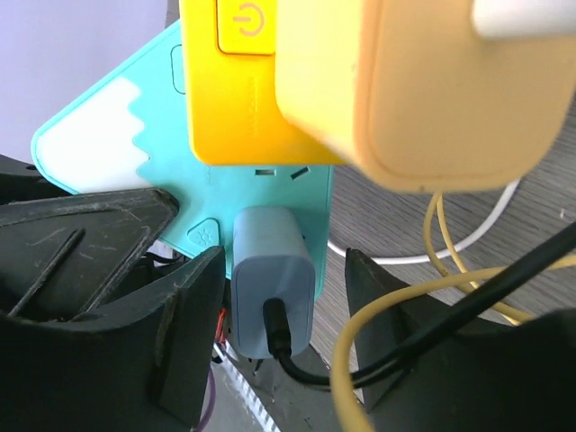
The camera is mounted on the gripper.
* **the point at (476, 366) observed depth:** 4.9 centimeters
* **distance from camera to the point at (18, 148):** 46.6 centimeters
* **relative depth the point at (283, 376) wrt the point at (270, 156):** 21.9 centimeters
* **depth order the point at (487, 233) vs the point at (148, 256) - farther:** the point at (148, 256)
